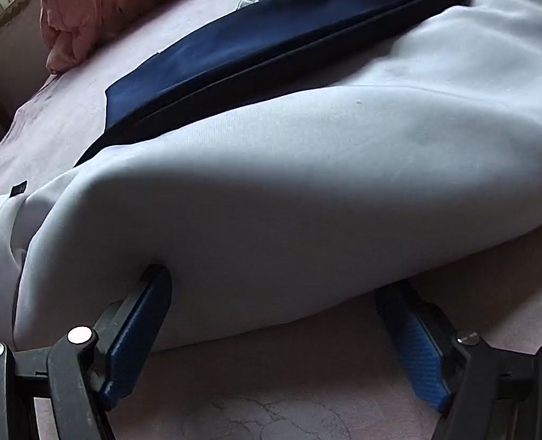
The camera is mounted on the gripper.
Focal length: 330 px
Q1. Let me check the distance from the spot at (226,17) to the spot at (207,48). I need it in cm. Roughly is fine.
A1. 5 centimeters

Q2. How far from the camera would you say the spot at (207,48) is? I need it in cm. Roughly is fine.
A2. 28 centimeters

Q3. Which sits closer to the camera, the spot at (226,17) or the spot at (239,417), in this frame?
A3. The spot at (239,417)

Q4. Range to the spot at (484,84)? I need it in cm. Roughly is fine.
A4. 11 centimeters

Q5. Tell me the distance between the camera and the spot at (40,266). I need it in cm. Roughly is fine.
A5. 10 centimeters

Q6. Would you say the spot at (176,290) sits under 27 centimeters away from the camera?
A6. Yes

